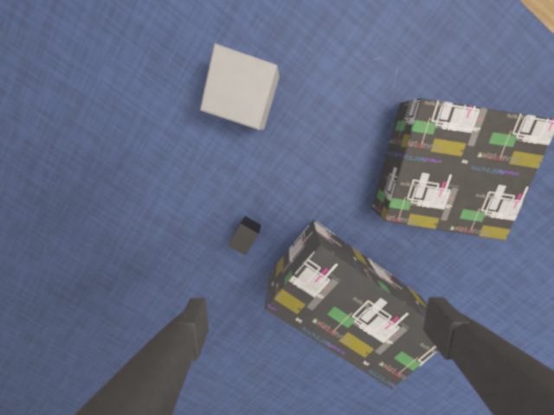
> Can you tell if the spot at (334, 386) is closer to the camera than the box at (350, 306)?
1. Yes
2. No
2. No
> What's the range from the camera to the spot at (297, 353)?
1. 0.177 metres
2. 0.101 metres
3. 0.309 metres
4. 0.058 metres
3. 0.309 metres
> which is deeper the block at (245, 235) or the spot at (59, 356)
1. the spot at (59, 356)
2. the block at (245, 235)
1. the spot at (59, 356)
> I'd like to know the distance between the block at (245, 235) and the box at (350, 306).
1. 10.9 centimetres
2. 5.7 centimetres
1. 10.9 centimetres
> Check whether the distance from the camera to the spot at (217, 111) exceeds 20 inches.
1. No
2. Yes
1. No
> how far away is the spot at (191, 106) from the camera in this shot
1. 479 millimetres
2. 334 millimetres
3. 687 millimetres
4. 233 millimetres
4. 233 millimetres
